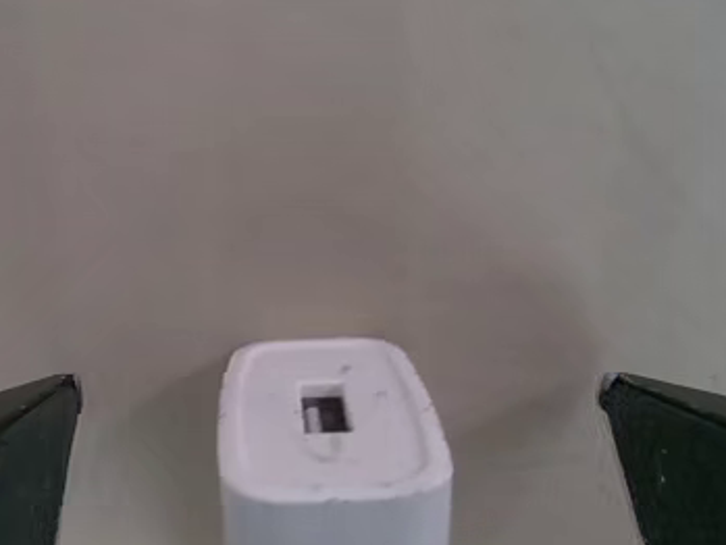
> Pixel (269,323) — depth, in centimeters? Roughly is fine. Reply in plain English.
That's 10 centimeters.
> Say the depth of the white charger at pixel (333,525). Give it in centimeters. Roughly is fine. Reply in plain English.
Somewhere near 8 centimeters.
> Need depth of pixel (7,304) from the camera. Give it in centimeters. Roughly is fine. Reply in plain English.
Its depth is about 10 centimeters.
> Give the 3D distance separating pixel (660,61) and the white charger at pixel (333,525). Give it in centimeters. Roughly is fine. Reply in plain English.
The distance is about 6 centimeters.
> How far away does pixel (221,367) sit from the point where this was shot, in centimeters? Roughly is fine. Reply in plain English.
Approximately 11 centimeters.
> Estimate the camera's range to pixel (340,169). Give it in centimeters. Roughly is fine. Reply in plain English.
10 centimeters, roughly.
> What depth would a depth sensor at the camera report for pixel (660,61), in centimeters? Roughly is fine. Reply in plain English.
Close to 10 centimeters.
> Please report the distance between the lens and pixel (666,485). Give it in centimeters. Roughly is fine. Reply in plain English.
It's roughly 9 centimeters from the lens.
